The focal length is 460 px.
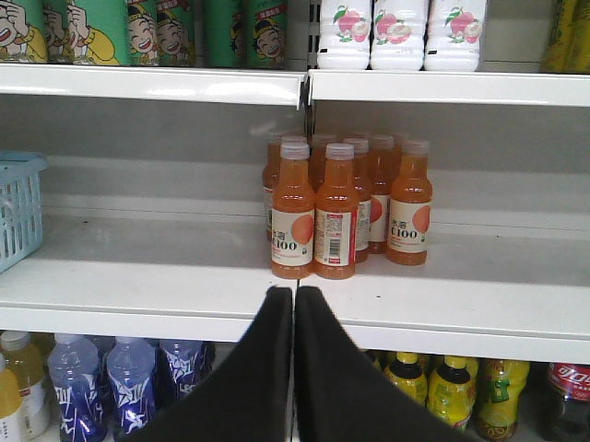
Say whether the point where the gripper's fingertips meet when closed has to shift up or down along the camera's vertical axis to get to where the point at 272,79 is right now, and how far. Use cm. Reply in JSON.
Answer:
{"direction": "up", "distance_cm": 16.4}

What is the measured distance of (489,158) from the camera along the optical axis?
0.83 metres

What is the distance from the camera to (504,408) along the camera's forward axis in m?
0.73

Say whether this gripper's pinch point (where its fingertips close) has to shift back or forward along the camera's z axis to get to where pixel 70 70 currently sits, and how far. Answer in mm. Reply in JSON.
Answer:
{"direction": "forward", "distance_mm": 360}

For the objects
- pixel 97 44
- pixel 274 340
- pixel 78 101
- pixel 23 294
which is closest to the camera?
pixel 274 340

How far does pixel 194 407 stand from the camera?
6.6 cm

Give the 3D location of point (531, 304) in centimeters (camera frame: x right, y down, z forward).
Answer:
(32.2, 13.0, 61.5)

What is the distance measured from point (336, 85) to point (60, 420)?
25.95 inches

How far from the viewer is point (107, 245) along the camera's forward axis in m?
0.77

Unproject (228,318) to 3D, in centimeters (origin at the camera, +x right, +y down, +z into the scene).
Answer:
(-8.0, 13.9, 57.2)

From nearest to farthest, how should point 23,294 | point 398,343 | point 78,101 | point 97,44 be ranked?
point 97,44
point 398,343
point 23,294
point 78,101

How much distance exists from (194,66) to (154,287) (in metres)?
0.37

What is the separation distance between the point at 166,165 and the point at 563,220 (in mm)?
750

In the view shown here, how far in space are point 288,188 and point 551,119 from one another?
1.658 ft

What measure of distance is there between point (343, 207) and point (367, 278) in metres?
0.12

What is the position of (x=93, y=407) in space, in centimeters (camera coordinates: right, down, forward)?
(-30.8, 31.1, 71.5)

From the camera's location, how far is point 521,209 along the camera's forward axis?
2.785ft

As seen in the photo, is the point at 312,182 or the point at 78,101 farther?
the point at 78,101

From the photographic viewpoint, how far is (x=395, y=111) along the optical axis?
0.82 m

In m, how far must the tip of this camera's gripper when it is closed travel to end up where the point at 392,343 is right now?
0.48

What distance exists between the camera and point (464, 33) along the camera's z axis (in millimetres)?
523

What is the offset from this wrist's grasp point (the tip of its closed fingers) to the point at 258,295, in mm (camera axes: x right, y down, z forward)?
(-46, 90, 501)

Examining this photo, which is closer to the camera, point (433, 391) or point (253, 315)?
point (253, 315)

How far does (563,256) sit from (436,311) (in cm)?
33.2

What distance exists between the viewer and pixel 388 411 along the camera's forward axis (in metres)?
0.07

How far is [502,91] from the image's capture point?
0.46 metres

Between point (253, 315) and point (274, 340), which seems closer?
point (274, 340)
